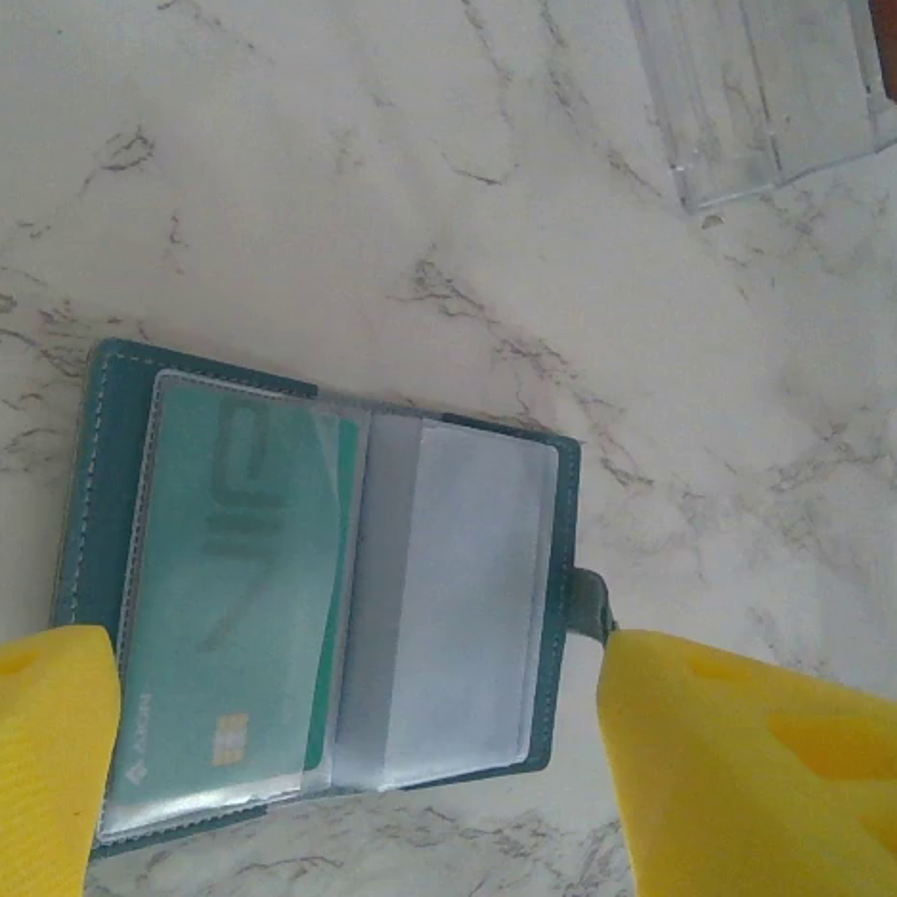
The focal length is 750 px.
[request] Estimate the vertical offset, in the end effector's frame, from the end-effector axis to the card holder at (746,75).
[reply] 0.051 metres up.
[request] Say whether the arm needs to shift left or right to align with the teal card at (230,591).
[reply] Left.
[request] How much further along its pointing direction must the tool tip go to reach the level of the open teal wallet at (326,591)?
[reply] 0.066 metres.
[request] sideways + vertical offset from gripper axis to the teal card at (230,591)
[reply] 0.028 metres left; 0.037 metres down.
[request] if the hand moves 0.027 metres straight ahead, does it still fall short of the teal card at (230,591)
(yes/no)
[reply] Yes.
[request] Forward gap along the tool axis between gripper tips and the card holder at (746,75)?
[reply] 0.268 metres.
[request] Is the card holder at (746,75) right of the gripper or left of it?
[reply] Right.
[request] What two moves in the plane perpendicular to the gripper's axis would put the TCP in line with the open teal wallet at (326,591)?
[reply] 0.008 metres left; 0.046 metres down.
